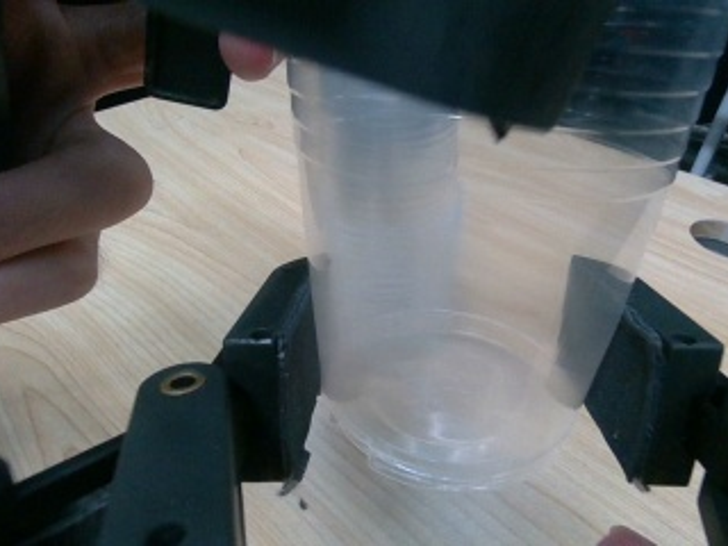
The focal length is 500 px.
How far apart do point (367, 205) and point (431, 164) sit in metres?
0.011

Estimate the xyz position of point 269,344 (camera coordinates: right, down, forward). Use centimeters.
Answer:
(-1.4, 1.1, 7.5)

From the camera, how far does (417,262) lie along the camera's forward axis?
71 millimetres

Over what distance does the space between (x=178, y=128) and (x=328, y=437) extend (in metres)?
0.380

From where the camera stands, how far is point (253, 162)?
1.444 feet

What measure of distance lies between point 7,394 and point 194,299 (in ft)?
0.330

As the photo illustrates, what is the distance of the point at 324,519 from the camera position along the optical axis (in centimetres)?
20.4

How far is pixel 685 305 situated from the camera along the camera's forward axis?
29.1cm

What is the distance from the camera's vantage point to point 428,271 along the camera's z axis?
0.071 meters

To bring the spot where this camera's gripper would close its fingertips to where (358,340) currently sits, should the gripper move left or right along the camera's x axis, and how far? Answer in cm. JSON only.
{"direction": "left", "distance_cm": 1.7}

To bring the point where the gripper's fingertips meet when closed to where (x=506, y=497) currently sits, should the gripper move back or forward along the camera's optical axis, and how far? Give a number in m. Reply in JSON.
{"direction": "forward", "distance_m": 0.096}

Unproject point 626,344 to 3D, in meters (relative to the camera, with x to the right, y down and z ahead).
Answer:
(0.044, 0.012, 0.079)

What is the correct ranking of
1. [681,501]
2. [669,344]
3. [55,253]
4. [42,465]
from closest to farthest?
1. [669,344]
2. [55,253]
3. [681,501]
4. [42,465]

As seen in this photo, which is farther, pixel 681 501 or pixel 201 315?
pixel 201 315

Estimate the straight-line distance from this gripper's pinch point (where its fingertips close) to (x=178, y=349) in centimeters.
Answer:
20.5

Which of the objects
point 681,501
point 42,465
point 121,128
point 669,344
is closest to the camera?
point 669,344

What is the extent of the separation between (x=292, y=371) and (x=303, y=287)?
1.7 centimetres

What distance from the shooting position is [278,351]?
0.246 feet

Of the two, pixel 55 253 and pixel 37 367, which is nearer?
pixel 55 253

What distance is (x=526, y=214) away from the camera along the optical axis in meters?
0.065

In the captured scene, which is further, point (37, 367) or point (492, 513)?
point (37, 367)

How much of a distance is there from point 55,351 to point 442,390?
0.268 meters

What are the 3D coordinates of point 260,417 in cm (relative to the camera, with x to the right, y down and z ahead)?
(-1.6, 2.2, 7.8)

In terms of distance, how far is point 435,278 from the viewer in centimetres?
7.2

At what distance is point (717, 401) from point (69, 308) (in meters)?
0.325

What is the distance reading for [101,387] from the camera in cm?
25.8

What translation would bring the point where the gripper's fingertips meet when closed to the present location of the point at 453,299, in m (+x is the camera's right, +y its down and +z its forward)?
(-0.003, -0.005, -0.039)
